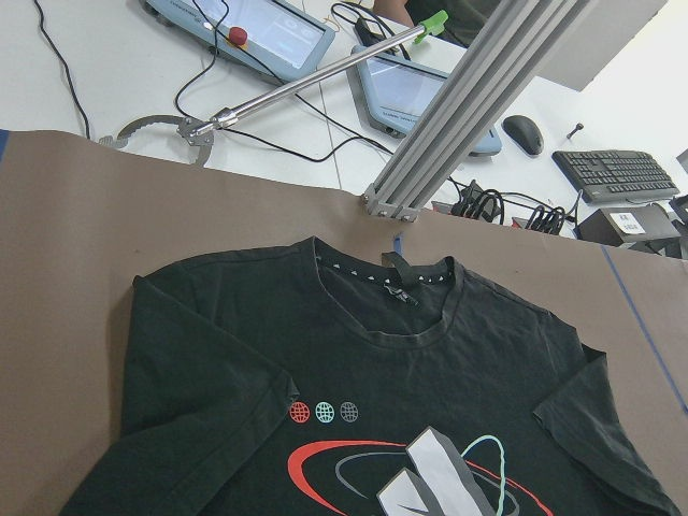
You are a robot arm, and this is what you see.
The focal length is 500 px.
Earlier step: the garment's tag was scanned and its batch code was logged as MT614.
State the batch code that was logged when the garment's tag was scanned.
The logged batch code was MT614.
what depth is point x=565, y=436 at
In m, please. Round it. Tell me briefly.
0.52 m from the camera.
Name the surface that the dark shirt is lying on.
A flat brown covering
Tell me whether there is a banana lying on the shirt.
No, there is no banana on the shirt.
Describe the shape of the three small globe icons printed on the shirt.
The three small globe icons are round.
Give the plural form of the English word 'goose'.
The plural of 'goose' is 'geese'.
